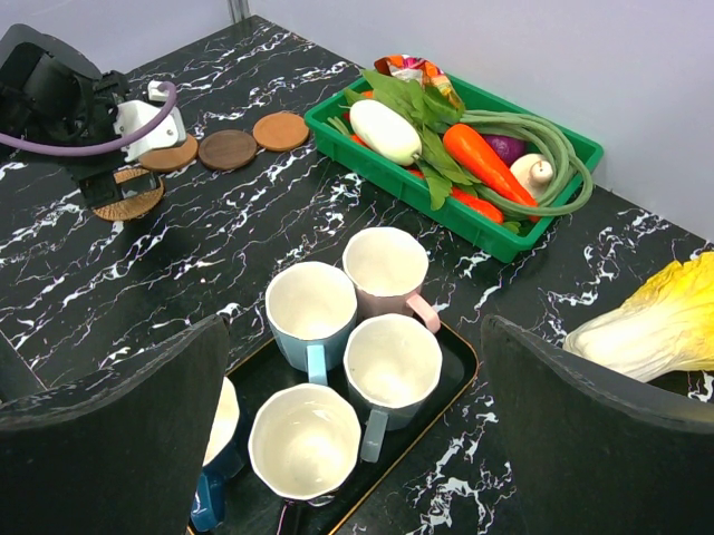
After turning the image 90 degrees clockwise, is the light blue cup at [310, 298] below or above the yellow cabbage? above
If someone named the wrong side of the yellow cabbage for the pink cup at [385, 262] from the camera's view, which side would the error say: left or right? right
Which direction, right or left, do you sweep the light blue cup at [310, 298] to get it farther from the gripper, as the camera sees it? left
